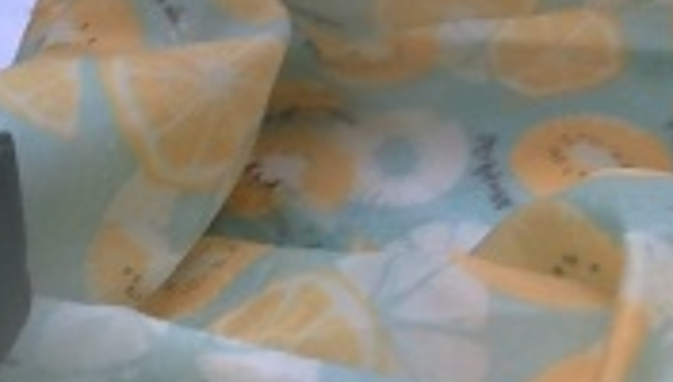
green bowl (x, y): Not in the image.
camera range to the orange-print cloth at column 514, row 169: 250 millimeters.
